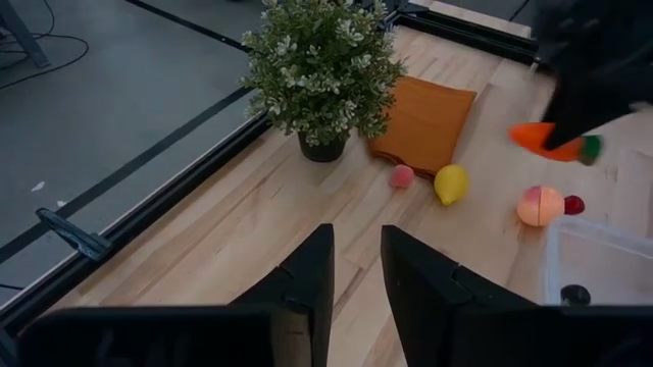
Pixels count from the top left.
If we want the lemon at 452,179 and the potted plant at 324,72 less likely to touch, which way should the potted plant at 324,72 be nudged sideways in the picture, left or right? Answer: Left.
Using top-left origin pixel coordinates, which of the lemon at 452,179 or the potted plant at 324,72 has the minimum vertical coordinate? Answer: The potted plant.
Would a rule saying the gripper must be to the left of the lemon at 452,179, in the camera's view, be satisfied? Answer: Yes.
Which of the potted plant at 324,72 or the lemon at 452,179 has the larger y coordinate if y increases downward in the image? Answer: The lemon.
